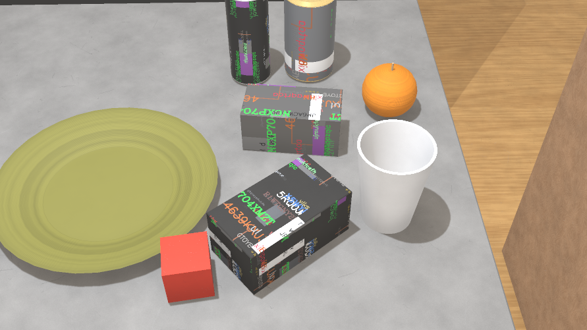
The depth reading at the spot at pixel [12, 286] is 64.1 cm.
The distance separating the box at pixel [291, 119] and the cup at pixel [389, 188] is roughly 16.2 cm.
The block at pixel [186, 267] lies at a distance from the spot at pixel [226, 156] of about 19.8 cm.
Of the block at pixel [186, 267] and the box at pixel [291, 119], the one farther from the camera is the box.
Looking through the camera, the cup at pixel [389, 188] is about 62.4 cm away.
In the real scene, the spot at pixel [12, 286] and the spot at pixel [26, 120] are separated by 25.2 cm, point to point.
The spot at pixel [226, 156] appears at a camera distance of 76.9 cm.
